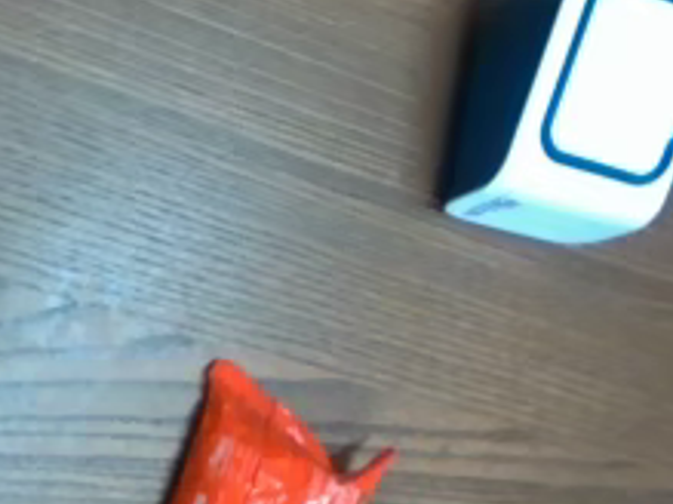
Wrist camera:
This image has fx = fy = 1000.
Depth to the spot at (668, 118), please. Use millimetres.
461
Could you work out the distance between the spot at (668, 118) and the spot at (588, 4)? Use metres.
0.069
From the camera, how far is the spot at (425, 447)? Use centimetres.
48.6
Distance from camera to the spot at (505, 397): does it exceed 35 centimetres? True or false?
true
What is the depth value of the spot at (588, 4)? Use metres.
0.430
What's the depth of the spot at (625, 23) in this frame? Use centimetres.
43.8
